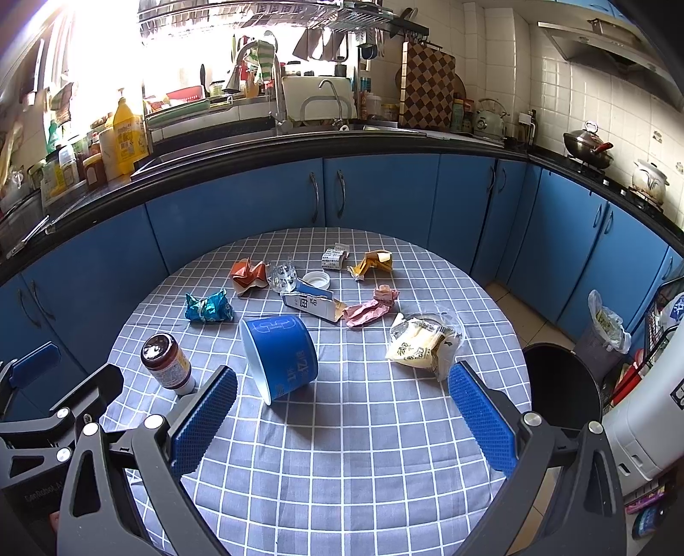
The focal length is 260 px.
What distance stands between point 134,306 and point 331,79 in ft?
3.323

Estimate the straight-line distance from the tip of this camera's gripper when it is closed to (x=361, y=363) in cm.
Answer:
16.4

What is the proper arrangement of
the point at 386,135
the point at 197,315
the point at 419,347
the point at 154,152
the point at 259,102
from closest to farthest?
the point at 419,347, the point at 197,315, the point at 386,135, the point at 154,152, the point at 259,102

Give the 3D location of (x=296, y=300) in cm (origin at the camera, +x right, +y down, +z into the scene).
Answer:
(-5.9, 1.2, 34.4)

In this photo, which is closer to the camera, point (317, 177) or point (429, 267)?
point (429, 267)

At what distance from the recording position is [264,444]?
20.7cm

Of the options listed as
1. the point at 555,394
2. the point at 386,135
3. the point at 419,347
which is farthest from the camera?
the point at 386,135

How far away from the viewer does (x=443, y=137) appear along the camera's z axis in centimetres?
67.6

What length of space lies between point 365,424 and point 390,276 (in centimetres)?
24.3

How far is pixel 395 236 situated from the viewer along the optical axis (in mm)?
747

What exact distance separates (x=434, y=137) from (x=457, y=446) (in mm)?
751

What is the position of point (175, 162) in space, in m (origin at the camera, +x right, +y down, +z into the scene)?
(-0.336, -0.260, 0.406)

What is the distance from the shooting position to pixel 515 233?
3.811 ft

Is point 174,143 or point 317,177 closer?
point 317,177

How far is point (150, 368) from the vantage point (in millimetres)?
195

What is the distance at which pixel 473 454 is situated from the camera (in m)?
0.192

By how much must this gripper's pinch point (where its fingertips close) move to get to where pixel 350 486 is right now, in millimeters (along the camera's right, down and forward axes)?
(6, 131, 50)

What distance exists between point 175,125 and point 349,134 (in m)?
0.670

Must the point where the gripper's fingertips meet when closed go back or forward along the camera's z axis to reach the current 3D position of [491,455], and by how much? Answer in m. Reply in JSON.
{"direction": "back", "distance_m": 0.064}

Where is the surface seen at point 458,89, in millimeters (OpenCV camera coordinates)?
(679, -1179, 1084)

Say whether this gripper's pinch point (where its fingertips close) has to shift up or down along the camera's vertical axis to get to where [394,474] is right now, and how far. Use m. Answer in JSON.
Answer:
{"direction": "down", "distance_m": 0.125}

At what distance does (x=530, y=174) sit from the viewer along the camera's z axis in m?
0.952

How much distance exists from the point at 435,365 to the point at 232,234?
1.475 ft

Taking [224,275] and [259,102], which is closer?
[224,275]

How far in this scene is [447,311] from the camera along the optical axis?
34.8 centimetres

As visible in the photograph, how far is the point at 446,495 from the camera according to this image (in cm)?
16.4

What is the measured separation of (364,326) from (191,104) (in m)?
0.804
